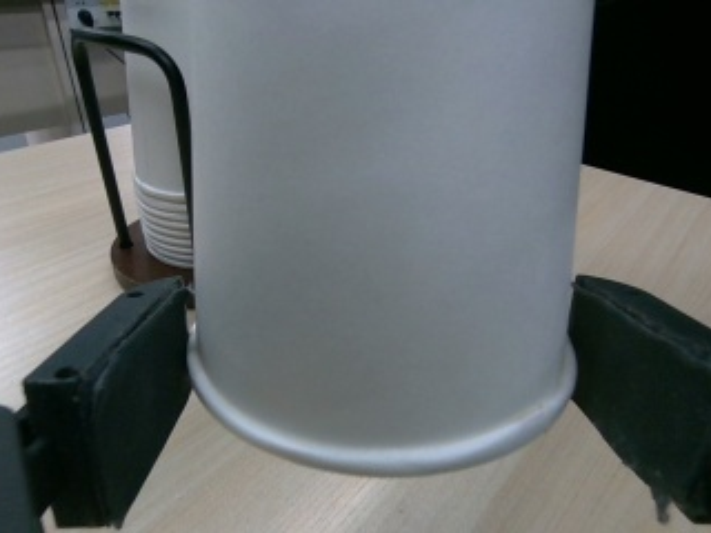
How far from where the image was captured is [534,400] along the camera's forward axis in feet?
0.249

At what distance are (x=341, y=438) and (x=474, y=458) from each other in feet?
0.064

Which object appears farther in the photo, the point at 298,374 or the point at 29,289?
the point at 29,289

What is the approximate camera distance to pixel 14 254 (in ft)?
0.928

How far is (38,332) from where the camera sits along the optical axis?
0.748 ft

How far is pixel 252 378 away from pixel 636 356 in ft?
0.199

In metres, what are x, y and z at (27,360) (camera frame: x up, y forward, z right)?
(-0.043, 0.212, -0.149)

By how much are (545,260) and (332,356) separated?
0.034 meters

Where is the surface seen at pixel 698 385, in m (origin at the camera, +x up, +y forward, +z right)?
(-0.016, 0.067, 0.047)

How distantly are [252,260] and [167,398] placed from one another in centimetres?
3.3

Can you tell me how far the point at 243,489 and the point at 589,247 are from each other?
269 mm

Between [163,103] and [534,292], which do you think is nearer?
[534,292]

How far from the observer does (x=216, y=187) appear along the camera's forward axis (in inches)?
2.76

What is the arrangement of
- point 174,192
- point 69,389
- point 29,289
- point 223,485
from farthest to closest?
point 29,289 → point 174,192 → point 223,485 → point 69,389

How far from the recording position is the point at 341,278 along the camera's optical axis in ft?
0.210

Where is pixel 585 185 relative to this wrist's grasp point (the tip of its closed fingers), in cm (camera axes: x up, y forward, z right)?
(7.6, 30.5, 19.0)

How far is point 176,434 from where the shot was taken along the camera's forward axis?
0.185m

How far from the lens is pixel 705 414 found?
66mm

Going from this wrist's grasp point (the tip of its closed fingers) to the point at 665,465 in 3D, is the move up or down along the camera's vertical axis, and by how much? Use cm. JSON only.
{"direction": "down", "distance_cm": 2.3}

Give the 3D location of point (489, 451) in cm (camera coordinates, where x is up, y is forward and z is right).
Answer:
(-2.7, 7.1, 2.0)

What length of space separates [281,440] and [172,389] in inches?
1.01

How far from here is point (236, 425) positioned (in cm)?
7.5

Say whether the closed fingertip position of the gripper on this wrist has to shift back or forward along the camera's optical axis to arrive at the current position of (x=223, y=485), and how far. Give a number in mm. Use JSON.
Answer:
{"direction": "forward", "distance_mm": 55}

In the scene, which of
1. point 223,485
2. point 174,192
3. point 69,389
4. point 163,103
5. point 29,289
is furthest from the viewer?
point 29,289

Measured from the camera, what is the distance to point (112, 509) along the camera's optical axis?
0.066m

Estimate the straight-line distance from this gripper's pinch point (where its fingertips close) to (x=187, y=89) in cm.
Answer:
15.4

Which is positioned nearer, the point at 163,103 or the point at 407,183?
the point at 407,183
